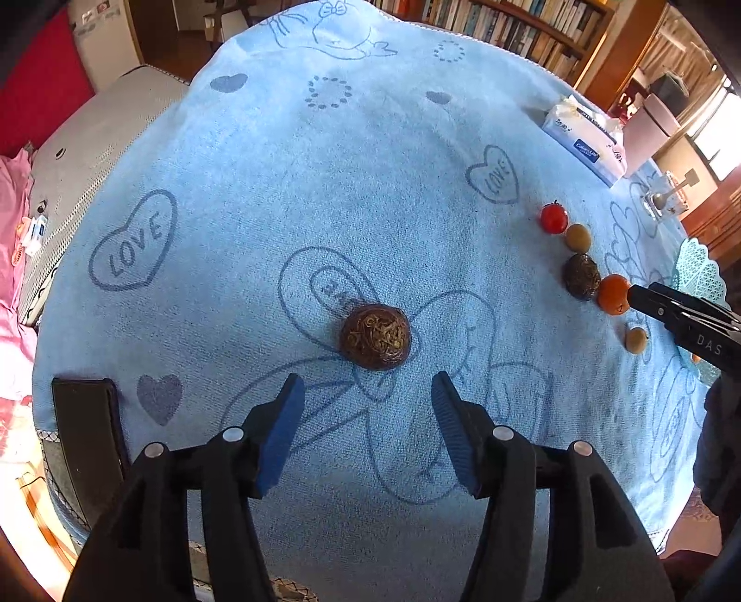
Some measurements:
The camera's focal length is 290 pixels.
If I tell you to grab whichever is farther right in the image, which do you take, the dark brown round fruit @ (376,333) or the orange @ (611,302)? the orange
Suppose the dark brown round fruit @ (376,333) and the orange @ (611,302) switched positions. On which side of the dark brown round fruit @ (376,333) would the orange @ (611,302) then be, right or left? left
